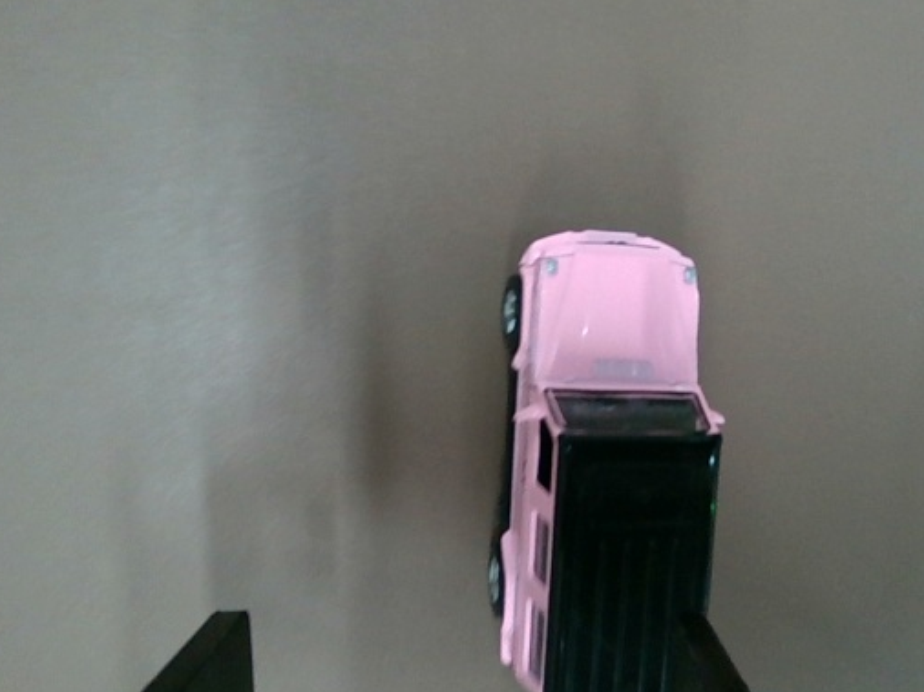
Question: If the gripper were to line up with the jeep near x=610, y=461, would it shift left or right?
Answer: Right

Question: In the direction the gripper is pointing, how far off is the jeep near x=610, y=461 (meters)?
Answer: 0.011 m

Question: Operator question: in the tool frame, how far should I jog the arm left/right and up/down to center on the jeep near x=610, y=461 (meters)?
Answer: Right: 0.036 m, then up: 0.036 m

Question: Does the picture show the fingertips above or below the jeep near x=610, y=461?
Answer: Below

